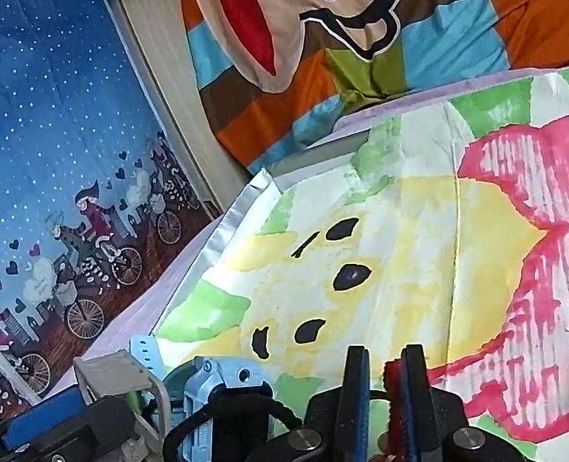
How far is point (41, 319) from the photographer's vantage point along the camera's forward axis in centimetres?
76.8

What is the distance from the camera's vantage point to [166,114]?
123.1cm

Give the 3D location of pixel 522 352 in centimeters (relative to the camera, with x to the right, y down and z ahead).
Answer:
(8.9, 4.7, 13.4)

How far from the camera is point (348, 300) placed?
213mm

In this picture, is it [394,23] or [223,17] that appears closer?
[394,23]

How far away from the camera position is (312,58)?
1103mm

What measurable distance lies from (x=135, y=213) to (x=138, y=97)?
34.4 cm

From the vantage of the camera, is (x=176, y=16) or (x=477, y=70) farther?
(x=176, y=16)

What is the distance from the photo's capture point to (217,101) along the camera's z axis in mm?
1321

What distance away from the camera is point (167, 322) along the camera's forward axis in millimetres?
246

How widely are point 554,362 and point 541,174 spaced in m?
0.119

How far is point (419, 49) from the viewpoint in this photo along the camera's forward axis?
98.3 cm

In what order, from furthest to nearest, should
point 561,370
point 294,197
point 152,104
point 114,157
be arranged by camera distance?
point 152,104 > point 114,157 > point 294,197 > point 561,370

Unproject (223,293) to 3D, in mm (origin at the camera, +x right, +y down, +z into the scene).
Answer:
(-42, 41, 274)

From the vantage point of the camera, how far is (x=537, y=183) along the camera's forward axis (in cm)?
19.5

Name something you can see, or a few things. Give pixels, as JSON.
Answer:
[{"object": "red knotted cord", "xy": [393, 377]}]

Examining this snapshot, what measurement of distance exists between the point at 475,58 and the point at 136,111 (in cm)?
90.7

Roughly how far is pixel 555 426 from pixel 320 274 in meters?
0.159
